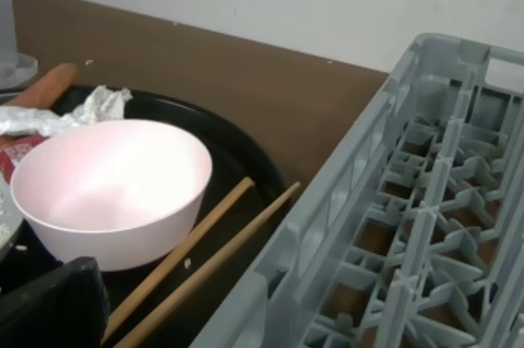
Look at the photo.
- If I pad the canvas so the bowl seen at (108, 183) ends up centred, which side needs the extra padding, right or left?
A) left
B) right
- A
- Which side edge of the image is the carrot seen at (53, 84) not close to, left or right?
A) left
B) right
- B
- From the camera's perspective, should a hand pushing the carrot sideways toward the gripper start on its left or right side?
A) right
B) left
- B
